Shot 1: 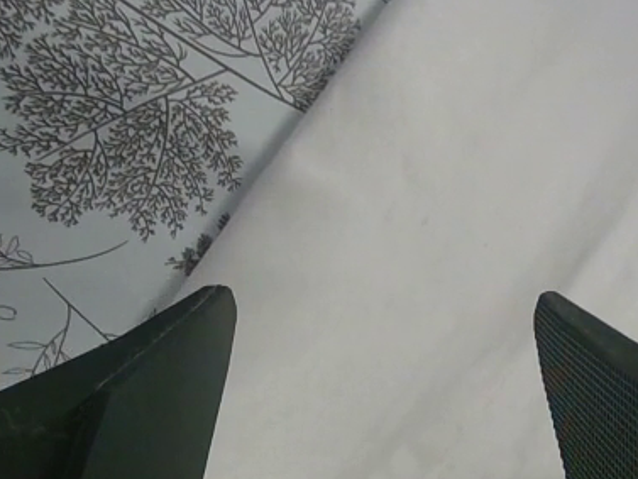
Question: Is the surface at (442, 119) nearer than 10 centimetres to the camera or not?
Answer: No

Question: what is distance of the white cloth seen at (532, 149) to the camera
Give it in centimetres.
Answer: 23.4 centimetres

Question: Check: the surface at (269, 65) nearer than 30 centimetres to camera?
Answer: Yes

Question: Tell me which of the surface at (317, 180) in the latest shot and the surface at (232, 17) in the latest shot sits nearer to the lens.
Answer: The surface at (232, 17) in the latest shot

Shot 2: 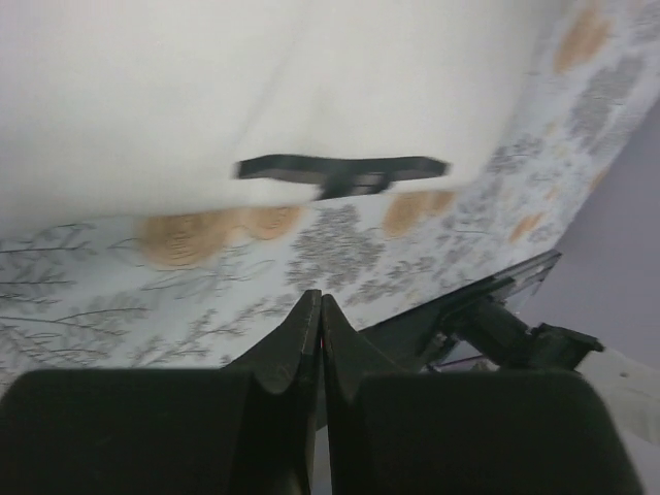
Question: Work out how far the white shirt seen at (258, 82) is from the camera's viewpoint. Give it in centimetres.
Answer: 13.7 centimetres

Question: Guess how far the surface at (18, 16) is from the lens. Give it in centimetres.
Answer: 8.9 centimetres

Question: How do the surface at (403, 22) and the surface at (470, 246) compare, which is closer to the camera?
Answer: The surface at (403, 22)

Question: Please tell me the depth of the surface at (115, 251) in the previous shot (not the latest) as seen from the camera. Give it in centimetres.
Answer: 18.7 centimetres

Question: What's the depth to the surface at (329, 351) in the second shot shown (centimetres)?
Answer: 8.8 centimetres

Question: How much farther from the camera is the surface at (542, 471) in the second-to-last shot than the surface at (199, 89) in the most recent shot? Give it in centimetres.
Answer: 19.8 centimetres

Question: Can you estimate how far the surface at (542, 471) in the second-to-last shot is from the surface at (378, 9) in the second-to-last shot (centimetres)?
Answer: 24.6 centimetres

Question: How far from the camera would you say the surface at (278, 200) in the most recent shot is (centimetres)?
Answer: 16.9 centimetres

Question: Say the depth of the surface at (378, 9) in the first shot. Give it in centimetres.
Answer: 18.9 centimetres

